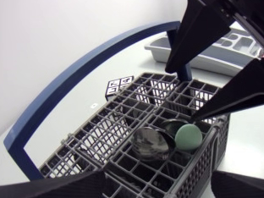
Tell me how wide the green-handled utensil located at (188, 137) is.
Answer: 2.5 cm
